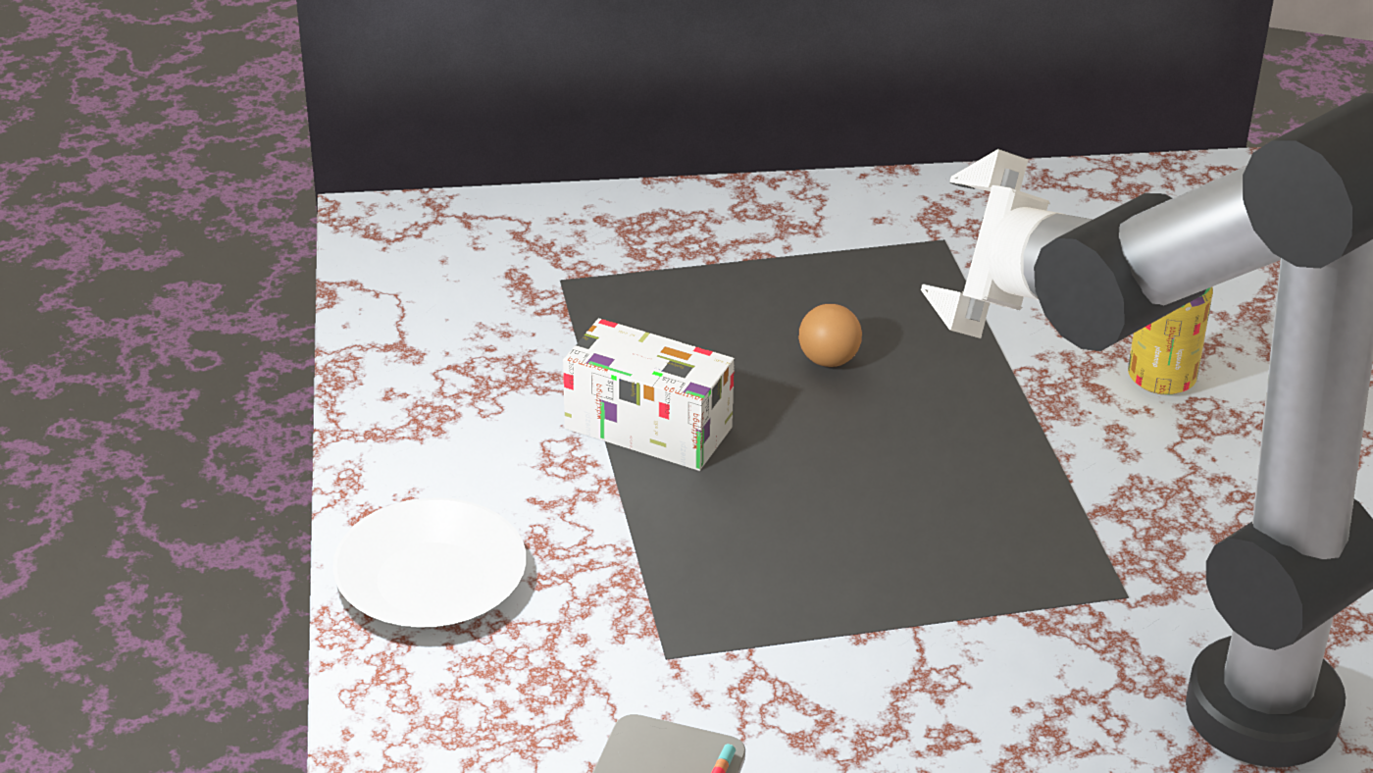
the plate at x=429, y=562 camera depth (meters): 1.9
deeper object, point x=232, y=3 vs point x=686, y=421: point x=232, y=3
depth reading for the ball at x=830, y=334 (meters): 2.1
